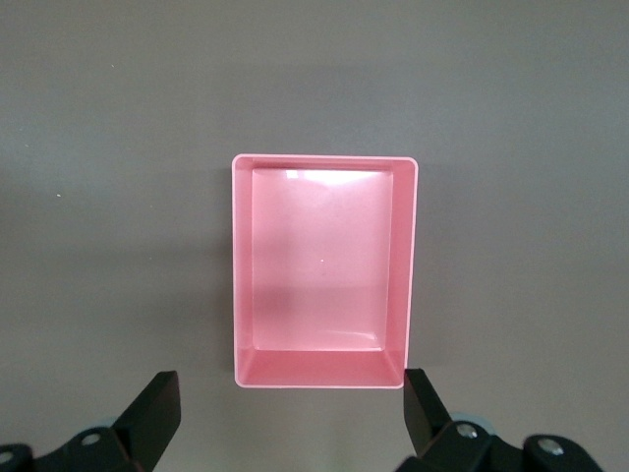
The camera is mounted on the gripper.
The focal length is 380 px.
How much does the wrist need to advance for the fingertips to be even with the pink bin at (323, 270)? Something like 44.4 cm.
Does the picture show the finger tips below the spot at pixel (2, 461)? No.
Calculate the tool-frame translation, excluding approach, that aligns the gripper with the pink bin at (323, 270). Shift 2.6 cm to the right and 4.5 cm down.
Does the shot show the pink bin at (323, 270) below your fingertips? No.
